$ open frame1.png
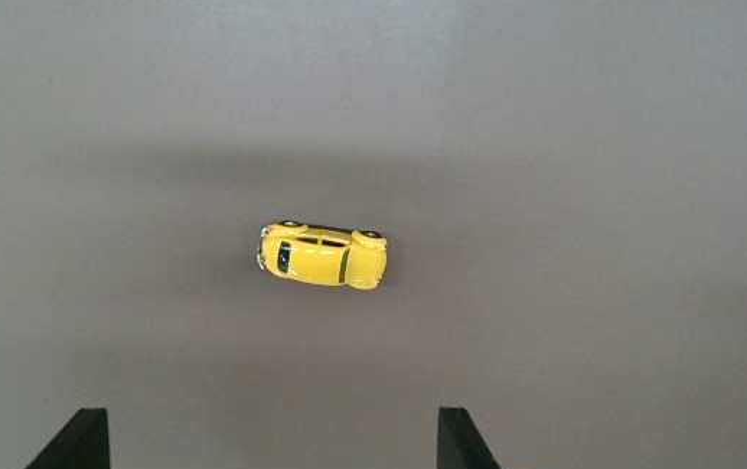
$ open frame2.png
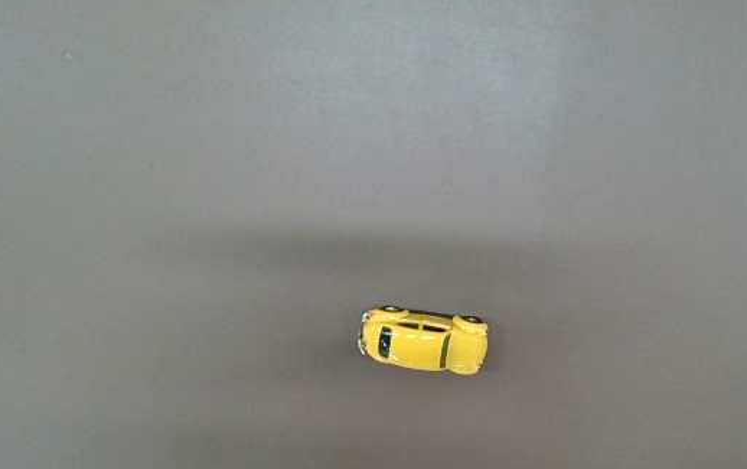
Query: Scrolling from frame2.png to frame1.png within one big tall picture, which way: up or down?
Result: Down.
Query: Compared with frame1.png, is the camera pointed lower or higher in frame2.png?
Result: Higher.
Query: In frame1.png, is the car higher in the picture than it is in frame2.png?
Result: Yes.
